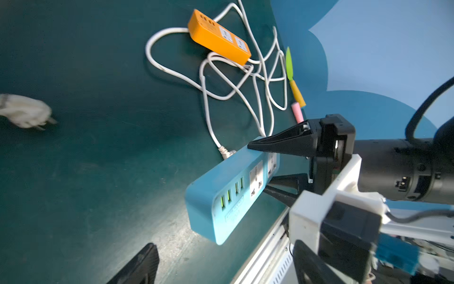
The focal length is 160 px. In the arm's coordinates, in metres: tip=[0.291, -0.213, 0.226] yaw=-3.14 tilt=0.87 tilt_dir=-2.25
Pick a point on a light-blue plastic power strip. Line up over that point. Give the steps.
Light-blue plastic power strip: at (220, 196)
Where the gripper would land: (187, 224)
Gap right in the image ≈ 0.016 m
Gap up in the image ≈ 0.022 m
Image right, in the arm's axes = (cos(yaw), sin(yaw)) = (cos(-3.14), sin(-3.14)) = (-1.000, -0.002)
Image up, in the arm's axes = (-sin(yaw), cos(yaw)) = (0.002, -1.000)
Move = gap right · image right + gap up · image up = 0.016 · (-1.000, -0.002) + 0.022 · (0.002, -1.000) = (-0.016, -0.022) m
New position = tip + move = (0.291, -0.213) + (-0.016, -0.022) = (0.275, -0.235) m
Distance to move = √((-0.016)² + (-0.022)²) = 0.027 m
Already lined up (within 0.02 m)? 0.027 ≥ 0.02, so no
